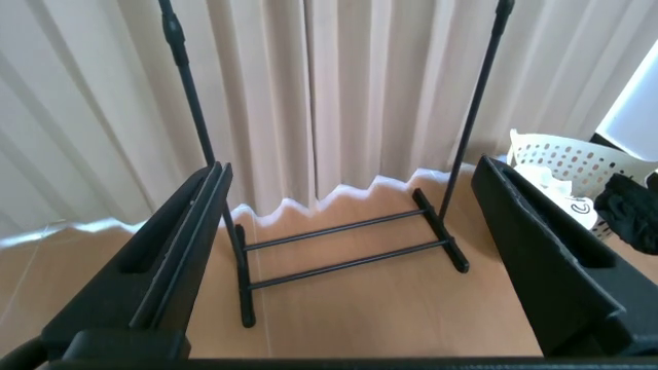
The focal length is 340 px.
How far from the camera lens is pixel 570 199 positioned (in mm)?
960

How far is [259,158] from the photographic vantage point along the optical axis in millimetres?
1187

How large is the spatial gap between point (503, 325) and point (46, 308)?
1.46 meters

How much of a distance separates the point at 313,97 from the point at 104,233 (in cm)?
99.3

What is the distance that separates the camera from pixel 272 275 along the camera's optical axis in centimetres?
118.2

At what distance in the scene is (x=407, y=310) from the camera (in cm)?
107.5

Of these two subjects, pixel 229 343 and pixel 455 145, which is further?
pixel 455 145

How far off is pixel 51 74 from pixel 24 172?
397mm

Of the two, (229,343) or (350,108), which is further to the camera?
(350,108)

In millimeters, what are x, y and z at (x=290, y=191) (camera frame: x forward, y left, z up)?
(1378, 141, -31)

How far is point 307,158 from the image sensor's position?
3.978 feet

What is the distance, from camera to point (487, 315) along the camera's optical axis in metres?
1.06

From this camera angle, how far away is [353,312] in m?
1.07

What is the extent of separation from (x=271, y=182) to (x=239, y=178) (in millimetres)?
123

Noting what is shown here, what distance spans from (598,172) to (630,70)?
568 millimetres

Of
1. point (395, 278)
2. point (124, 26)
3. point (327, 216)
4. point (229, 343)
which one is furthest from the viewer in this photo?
point (327, 216)

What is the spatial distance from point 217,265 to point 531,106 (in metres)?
1.41

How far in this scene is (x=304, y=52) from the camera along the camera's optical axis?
97.0 centimetres

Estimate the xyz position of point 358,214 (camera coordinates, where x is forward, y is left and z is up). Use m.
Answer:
(1.390, -0.136, -0.125)

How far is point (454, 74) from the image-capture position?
121.0 centimetres

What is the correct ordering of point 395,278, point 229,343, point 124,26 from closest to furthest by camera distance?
point 124,26 → point 229,343 → point 395,278

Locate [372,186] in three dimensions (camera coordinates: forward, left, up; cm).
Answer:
(150.8, -21.1, -1.2)
